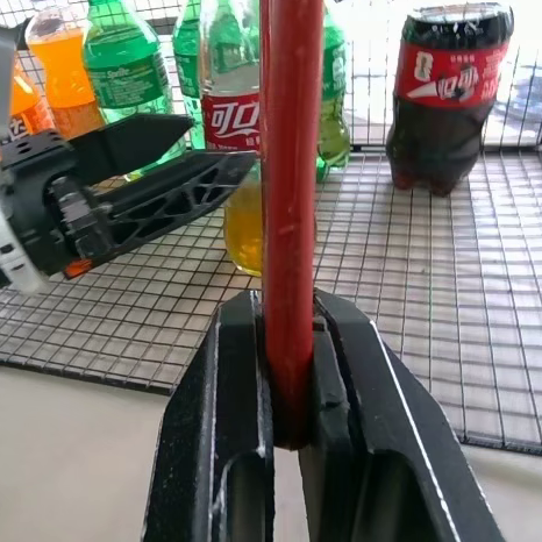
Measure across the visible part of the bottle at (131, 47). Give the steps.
Physical span ≈ 5.5 cm
Edges: (84, 59), (158, 41)
Span in pixels = √((158 − 84)² + (59 − 41)²) = 76 px
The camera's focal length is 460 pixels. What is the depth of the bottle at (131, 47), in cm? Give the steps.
Depth = focal length × physical span / span in pixels = 460 × 5.5 / 76 = 33.3 cm
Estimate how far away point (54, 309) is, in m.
0.280
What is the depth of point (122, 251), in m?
0.197
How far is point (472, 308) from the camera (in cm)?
23.0
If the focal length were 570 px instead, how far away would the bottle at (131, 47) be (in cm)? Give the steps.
Depth = focal length × physical span / span in pixels = 570 × 5.5 / 76 = 41.2 cm
